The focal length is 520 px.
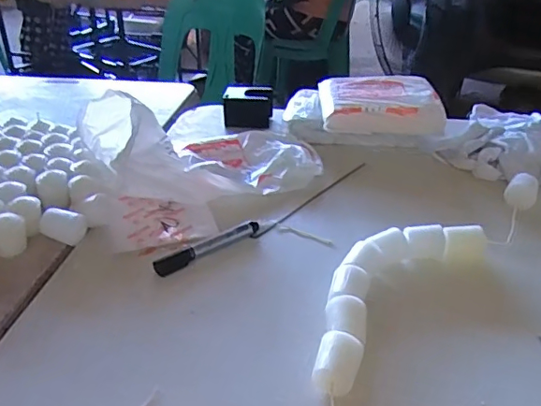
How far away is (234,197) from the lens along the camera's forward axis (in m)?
0.718

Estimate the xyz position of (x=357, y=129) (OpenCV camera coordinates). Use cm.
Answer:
(13.7, -11.6, 83.2)

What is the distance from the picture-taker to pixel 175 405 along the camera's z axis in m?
0.441

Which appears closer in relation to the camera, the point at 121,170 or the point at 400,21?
the point at 121,170

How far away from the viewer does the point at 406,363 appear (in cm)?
47.1

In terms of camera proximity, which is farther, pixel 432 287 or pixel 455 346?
pixel 432 287

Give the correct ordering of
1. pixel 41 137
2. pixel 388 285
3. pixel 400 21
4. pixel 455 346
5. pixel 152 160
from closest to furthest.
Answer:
pixel 455 346
pixel 388 285
pixel 152 160
pixel 41 137
pixel 400 21

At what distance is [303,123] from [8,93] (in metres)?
0.672

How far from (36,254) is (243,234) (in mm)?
245

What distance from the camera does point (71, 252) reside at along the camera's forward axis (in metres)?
0.625

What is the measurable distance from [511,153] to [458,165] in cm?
7.8

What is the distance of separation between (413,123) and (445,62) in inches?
42.73

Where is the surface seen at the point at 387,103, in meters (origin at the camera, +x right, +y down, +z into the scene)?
(0.185, -0.158, 0.832)

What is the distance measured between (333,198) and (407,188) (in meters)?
0.109

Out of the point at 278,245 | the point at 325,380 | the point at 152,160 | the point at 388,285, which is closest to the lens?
the point at 325,380

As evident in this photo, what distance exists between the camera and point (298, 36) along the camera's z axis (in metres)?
2.740

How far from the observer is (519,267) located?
60.1 centimetres

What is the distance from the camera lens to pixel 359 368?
0.459 metres

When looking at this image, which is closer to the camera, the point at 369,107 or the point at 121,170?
the point at 121,170

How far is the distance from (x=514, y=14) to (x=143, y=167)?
7.059ft

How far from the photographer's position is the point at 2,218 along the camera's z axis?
0.602 meters

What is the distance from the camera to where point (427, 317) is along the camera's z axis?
52.7 centimetres

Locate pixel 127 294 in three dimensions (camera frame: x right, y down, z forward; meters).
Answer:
(-0.149, 0.096, 0.549)
